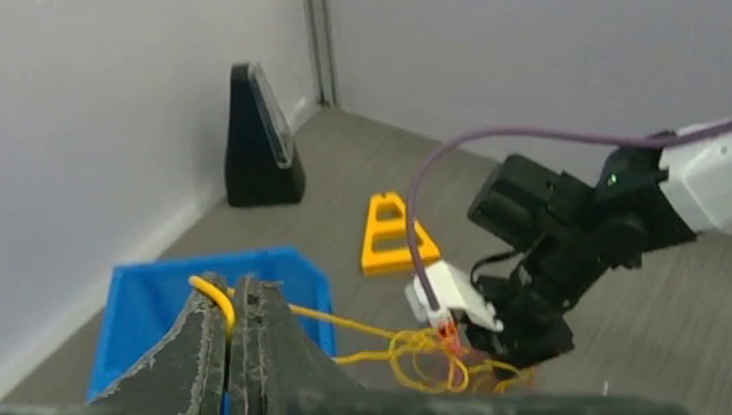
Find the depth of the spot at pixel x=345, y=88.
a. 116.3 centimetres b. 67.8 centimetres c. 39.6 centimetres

a.

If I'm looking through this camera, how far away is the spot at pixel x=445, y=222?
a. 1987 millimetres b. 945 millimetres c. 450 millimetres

b.

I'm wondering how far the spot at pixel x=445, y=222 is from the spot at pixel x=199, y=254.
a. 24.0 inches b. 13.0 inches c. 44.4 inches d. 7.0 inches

b.

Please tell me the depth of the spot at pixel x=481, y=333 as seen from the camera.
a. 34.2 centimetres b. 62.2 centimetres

b.

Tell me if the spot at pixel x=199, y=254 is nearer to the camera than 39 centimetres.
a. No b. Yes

a.

